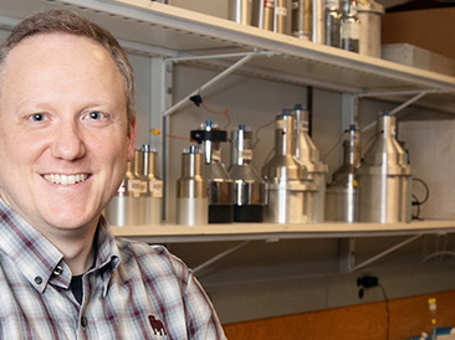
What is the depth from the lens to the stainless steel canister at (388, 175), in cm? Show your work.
Opposite edges: (384, 112), (384, 223)
True size parallel to the image plane ≈ 36.8 cm
Apparent size = 223 - 112 = 111 px
Focal length ≈ 1010 px
Distance from the camera = focal length · true size / apparent size = 1010 · 36.8 / 111 = 334.8 cm
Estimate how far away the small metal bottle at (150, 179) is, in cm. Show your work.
Opposite edges: (144, 144), (156, 225)
True size parallel to the image plane ≈ 19.3 cm
Apparent size = √((156 - 144)² + (225 - 144)²) = 82 px
Distance from the camera = focal length · true size / apparent size = 1010 · 19.3 / 82 = 237.7 cm
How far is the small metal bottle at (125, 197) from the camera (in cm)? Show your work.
Opposite edges: (134, 157), (129, 225)
True size parallel to the image plane ≈ 15.2 cm
Apparent size = √((134 - 129)² + (225 - 157)²) = 68 px
Distance from the camera = focal length · true size / apparent size = 1010 · 15.2 / 68 = 225.8 cm
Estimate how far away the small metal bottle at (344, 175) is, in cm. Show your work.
Opposite edges: (350, 125), (347, 223)
True size parallel to the image plane ≈ 31.7 cm
Apparent size = √((350 - 347)² + (223 - 125)²) = 98 px
Distance from the camera = focal length · true size / apparent size = 1010 · 31.7 / 98 = 326.7 cm
